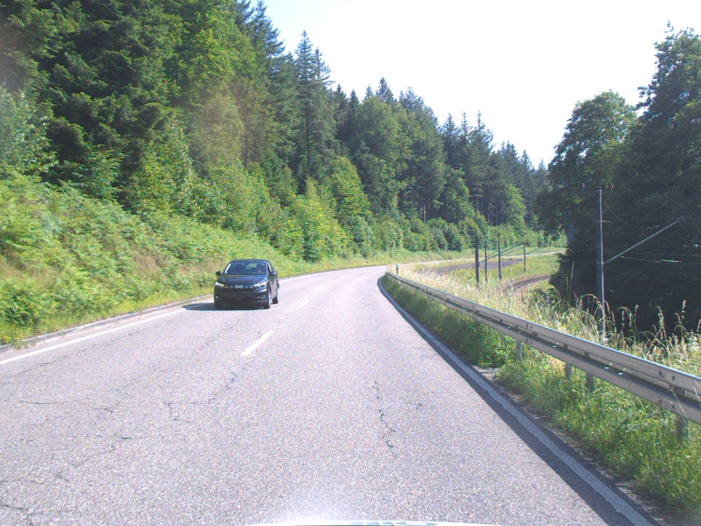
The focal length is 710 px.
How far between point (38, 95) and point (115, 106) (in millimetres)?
2621

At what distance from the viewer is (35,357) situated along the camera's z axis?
11275 mm

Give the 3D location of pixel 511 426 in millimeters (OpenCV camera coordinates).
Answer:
(1552, 1501, 6844)

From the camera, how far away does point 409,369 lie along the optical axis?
33.5ft

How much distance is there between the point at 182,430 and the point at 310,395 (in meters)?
2.02

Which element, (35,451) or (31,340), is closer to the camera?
(35,451)

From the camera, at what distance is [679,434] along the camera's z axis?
5.11 metres

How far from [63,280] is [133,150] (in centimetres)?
1482

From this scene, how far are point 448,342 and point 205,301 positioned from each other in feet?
48.9

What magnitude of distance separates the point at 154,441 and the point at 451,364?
5.81 m

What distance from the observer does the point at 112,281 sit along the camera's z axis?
20.1 m

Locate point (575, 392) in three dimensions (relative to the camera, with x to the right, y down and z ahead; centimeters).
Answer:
(226, 123, 711)

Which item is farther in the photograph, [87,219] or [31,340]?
[87,219]

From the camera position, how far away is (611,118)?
78466 mm

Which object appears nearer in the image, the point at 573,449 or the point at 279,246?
the point at 573,449

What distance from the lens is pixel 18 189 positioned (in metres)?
18.0

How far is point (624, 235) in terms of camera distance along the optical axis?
199ft

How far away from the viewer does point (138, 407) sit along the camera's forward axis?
7.40 metres

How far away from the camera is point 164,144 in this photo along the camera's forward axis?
1245 inches

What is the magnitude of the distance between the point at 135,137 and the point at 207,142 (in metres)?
35.2

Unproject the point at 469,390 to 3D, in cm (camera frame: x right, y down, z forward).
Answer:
(145, 149, 866)

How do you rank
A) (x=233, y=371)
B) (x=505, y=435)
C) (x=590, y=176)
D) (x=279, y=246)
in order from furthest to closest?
(x=590, y=176), (x=279, y=246), (x=233, y=371), (x=505, y=435)

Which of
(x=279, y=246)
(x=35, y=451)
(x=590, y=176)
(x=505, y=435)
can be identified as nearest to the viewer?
(x=35, y=451)
